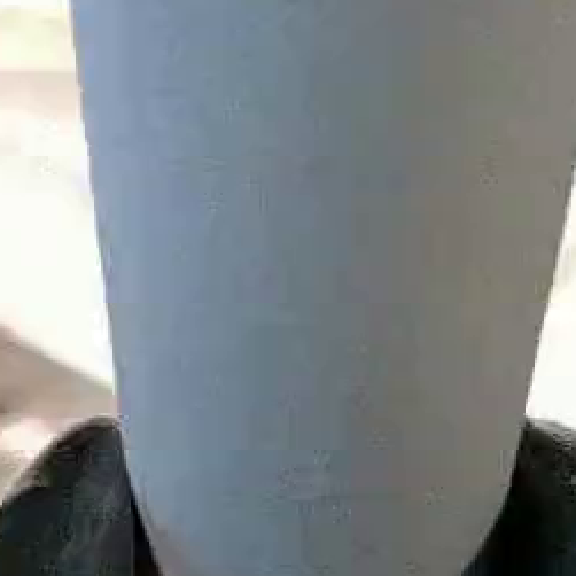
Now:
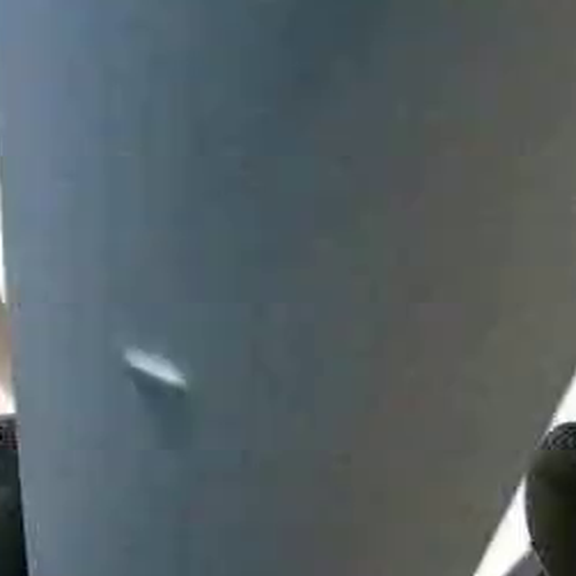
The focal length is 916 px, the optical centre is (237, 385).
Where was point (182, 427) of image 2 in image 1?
moved
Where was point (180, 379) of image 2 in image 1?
moved
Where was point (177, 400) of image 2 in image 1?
moved
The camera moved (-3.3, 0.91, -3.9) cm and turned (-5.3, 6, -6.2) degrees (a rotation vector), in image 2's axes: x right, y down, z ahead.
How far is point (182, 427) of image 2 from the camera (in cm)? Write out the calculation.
Match in image 1: it moved, so can't triangulate
Estimated depth ≈ 5.6 cm
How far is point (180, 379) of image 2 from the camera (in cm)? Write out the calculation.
Match in image 1: it moved, so can't triangulate
Estimated depth ≈ 5.4 cm
